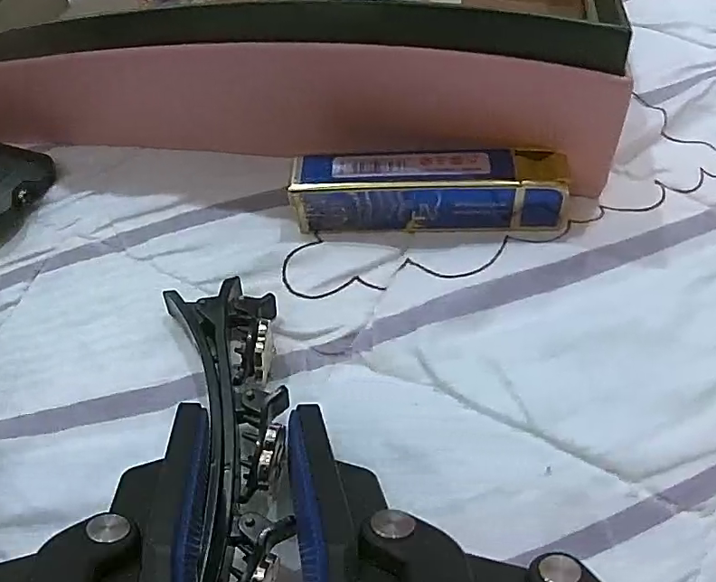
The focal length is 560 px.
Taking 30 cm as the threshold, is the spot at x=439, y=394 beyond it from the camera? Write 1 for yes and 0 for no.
0
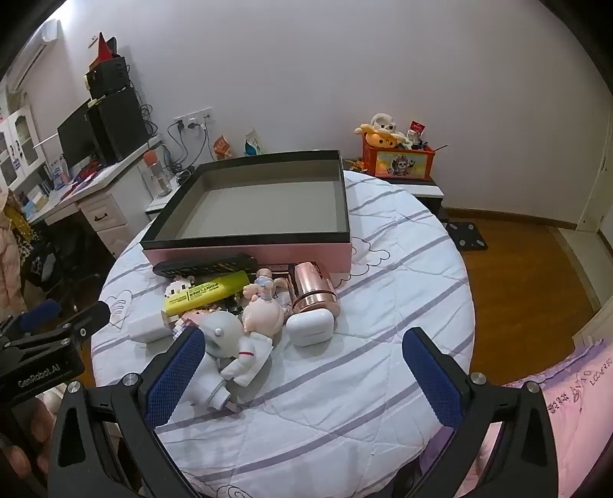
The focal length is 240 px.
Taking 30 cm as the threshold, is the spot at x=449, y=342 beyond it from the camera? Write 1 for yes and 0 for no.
0
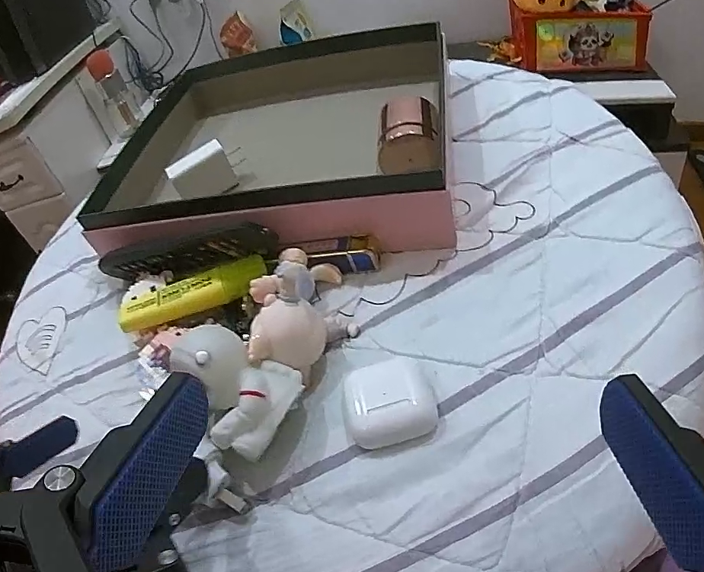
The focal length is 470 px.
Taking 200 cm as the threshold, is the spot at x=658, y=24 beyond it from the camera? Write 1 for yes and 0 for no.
0
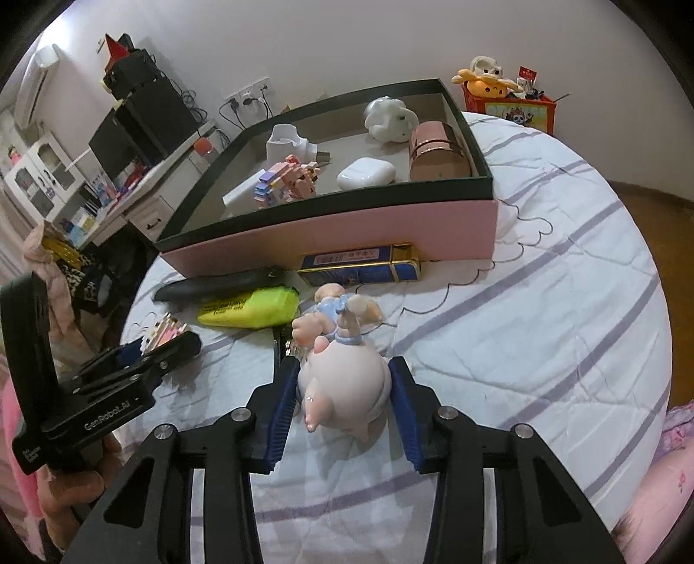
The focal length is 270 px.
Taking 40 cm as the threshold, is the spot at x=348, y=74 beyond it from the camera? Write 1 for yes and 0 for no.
1
